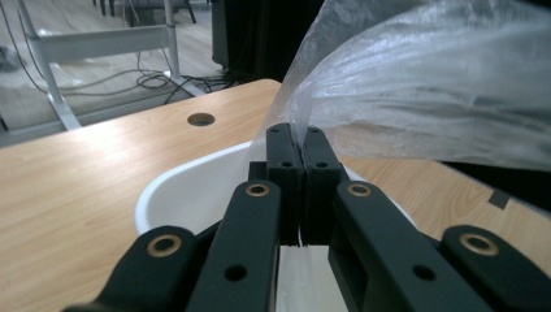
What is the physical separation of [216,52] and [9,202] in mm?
1965

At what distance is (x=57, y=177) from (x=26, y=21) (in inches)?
57.76

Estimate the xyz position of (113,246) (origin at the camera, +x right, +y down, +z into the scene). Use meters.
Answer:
(-0.169, 0.095, 0.293)

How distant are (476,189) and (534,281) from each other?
46.9 centimetres

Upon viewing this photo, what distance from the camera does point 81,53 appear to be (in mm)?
1553

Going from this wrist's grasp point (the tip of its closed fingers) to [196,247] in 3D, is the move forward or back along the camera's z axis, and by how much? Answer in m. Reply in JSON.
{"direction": "back", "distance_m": 0.047}

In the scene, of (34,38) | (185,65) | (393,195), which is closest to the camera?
(393,195)

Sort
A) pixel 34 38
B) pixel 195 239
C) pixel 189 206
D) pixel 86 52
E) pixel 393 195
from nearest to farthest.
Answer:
pixel 195 239
pixel 189 206
pixel 393 195
pixel 34 38
pixel 86 52

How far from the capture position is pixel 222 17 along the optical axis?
5.610 ft

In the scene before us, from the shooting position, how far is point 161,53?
2318 millimetres

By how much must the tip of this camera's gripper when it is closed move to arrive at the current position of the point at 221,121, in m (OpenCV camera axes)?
(-0.103, -0.058, 0.407)

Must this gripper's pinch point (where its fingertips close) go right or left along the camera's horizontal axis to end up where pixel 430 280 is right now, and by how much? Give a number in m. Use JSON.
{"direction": "right", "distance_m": 0.023}

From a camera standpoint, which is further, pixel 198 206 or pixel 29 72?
pixel 29 72

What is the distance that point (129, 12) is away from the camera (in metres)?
2.87

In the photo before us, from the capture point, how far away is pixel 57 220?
1.018ft

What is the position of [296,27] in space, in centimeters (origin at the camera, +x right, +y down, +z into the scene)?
(11.0, -65.5, 143.7)

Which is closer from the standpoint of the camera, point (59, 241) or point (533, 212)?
point (59, 241)

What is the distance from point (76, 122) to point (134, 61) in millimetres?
964

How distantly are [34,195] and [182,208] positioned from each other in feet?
0.93

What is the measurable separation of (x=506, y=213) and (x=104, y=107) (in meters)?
1.86

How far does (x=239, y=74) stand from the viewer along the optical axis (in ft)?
6.21

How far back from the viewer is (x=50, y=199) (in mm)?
332

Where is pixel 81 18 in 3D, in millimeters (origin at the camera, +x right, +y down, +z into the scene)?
(-1956, -1383, 2817)

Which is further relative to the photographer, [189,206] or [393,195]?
[393,195]

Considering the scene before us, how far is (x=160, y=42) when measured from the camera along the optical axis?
1807mm

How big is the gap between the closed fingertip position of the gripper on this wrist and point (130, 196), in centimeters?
30.8

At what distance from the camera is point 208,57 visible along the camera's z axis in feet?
7.94
